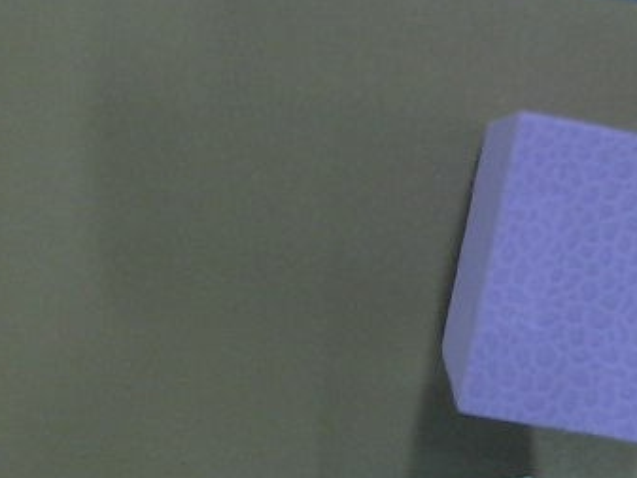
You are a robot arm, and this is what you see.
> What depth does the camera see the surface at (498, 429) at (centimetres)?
The camera is 23.5 centimetres from the surface at (498, 429).
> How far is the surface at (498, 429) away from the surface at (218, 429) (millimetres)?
75 millimetres
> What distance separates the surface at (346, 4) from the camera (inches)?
Close to 8.8 inches.
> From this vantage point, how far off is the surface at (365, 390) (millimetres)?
I'd estimate 236 millimetres.
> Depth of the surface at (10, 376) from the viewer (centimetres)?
Approximately 24.3 centimetres.
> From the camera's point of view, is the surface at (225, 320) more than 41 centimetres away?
No
